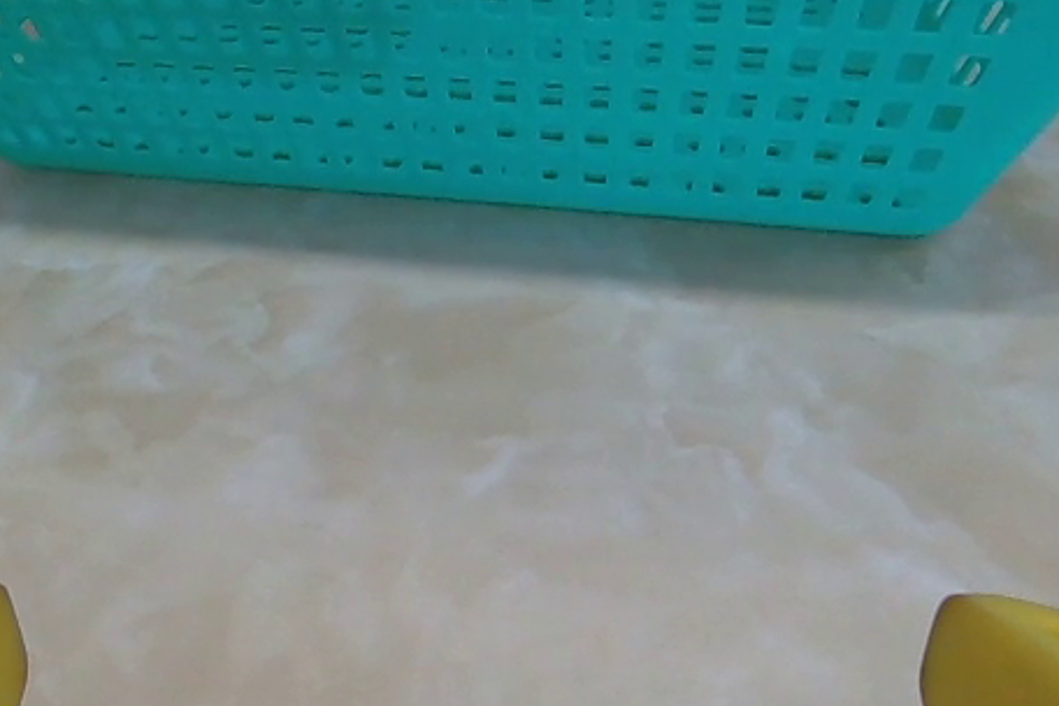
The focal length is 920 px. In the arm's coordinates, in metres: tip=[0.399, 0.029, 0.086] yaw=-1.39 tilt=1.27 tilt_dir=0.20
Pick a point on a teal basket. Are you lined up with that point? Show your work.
Teal basket: pixel (479, 40)
Going straight down, the gripper lands: below the picture
Offset right in the picture ≈ 0.001 m
Offset up in the picture ≈ 0.138 m
Picture right, in the arm's axes = (cos(yaw), sin(yaw)) = (cos(-1.39), sin(-1.39)) = (0.180, -0.984)
Picture up, in the arm's axes = (-sin(yaw), cos(yaw)) = (0.984, 0.180)
Move = offset right * picture right + offset up * picture up = 0.001 * (0.180, -0.984) + 0.138 * (0.984, 0.180) = (0.136, 0.024) m
Target = tip + move = (0.399, 0.029) + (0.136, 0.024) = (0.535, 0.053) m
Length of the move = sqrt(0.136^2 + 0.024^2) = 0.138 m
Lined up (within 0.02 m)? 0.138 >= 0.02, so no
